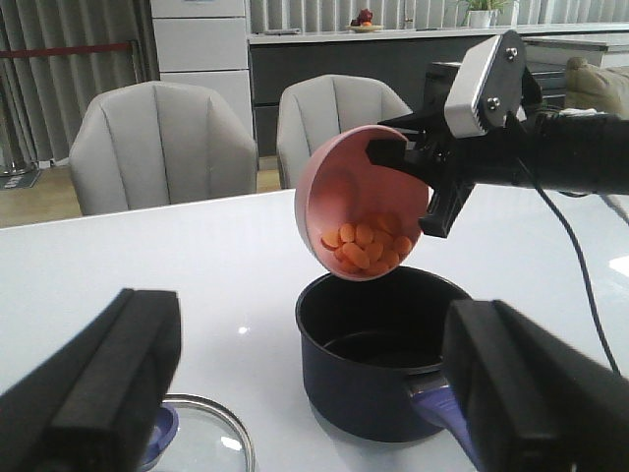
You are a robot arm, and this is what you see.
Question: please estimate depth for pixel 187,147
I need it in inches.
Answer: That's 54.2in.

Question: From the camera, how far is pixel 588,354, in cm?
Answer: Around 50.5cm.

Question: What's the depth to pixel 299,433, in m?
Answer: That's 0.428m.

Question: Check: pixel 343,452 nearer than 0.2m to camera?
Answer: no

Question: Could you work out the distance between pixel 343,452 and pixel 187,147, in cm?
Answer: Straight line: 111.5cm.

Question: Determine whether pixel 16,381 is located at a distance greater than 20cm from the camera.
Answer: yes

